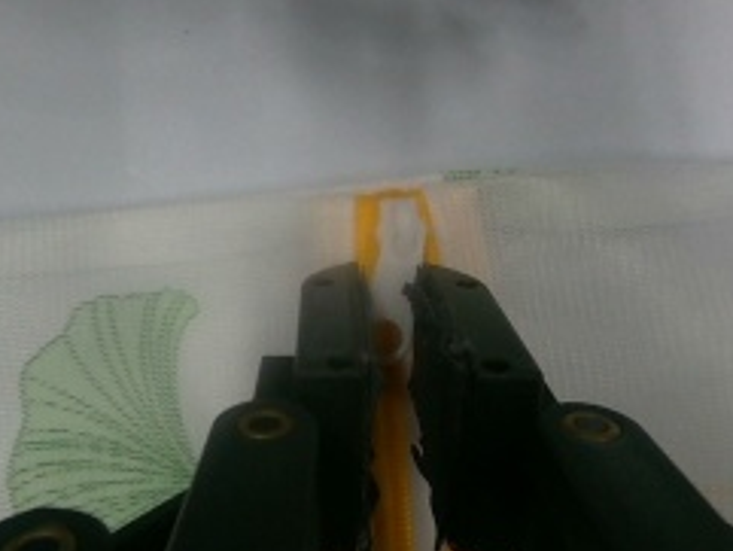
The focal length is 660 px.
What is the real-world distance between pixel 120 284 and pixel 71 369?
0.017 metres

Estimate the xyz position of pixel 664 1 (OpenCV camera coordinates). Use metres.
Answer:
(0.061, -0.057, 0.142)

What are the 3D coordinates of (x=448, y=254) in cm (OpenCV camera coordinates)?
(1.3, -0.3, 10.5)

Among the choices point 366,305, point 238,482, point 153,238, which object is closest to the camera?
point 238,482

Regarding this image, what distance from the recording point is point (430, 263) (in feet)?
0.341

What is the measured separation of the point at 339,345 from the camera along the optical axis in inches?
3.09

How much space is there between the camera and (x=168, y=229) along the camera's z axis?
0.117 meters

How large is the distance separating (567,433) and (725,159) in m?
0.091

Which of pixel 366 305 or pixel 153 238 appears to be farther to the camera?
pixel 153 238

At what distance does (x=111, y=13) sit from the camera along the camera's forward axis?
12.5cm

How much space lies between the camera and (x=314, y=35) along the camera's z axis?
0.429 feet

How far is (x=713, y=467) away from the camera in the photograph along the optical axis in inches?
4.10

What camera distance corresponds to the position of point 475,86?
13.3 cm

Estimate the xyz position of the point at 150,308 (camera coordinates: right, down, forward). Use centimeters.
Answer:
(-3.8, 0.6, 11.3)

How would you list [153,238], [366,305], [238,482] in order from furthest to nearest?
[153,238] > [366,305] > [238,482]

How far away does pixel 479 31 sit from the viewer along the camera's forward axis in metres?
0.136

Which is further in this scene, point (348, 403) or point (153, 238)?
point (153, 238)

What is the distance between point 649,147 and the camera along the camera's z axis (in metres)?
0.134

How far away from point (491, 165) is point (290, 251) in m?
0.044

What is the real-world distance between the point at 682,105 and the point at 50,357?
0.423 feet

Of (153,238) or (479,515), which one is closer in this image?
(479,515)

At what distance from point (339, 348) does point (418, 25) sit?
3.27 inches

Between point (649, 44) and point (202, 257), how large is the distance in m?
0.100
